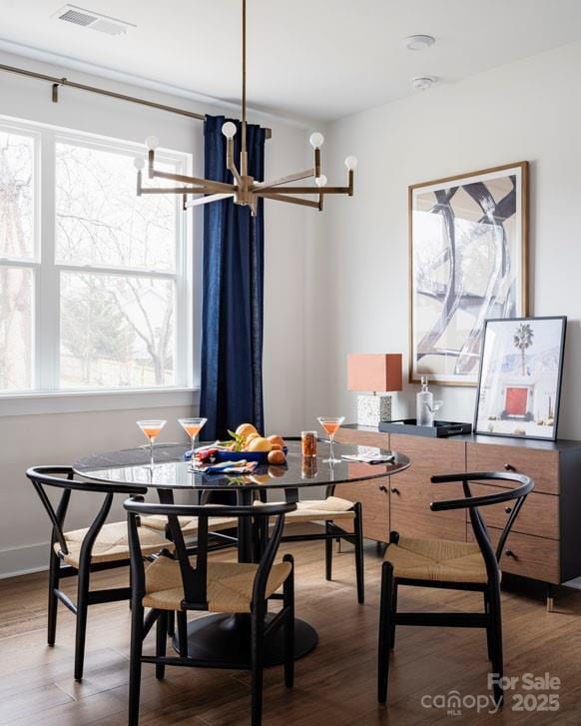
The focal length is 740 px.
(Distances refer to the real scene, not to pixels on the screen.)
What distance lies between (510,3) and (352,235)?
191cm

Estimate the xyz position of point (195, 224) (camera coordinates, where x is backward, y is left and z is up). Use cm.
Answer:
(-471, 61, 88)

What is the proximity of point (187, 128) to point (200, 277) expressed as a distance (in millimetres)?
939

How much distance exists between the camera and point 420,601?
353cm

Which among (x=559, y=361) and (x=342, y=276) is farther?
(x=342, y=276)

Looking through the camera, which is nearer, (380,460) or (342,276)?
(380,460)

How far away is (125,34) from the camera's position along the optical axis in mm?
3742

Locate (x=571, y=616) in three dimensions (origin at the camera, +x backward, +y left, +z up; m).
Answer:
(-3.34, -1.27, -1.15)

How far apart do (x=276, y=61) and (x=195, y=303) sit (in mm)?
1527

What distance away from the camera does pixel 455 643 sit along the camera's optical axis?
9.92ft

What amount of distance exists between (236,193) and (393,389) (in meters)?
1.88

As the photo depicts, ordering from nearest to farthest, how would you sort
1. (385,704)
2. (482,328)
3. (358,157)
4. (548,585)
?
(385,704) → (548,585) → (482,328) → (358,157)

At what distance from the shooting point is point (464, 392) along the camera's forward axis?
431 cm

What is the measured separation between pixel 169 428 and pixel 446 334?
70.6 inches

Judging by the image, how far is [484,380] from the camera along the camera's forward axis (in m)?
4.10

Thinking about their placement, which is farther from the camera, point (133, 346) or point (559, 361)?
point (133, 346)

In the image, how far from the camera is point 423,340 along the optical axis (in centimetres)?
452

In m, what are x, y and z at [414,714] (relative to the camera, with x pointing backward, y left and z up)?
(-2.43, -0.41, -1.16)

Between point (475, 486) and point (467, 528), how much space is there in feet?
0.71

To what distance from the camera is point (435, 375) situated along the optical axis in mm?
4441

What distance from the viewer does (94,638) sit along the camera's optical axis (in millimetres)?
3084

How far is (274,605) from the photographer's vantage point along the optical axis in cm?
357

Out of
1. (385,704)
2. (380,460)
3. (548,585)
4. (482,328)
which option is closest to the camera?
(385,704)
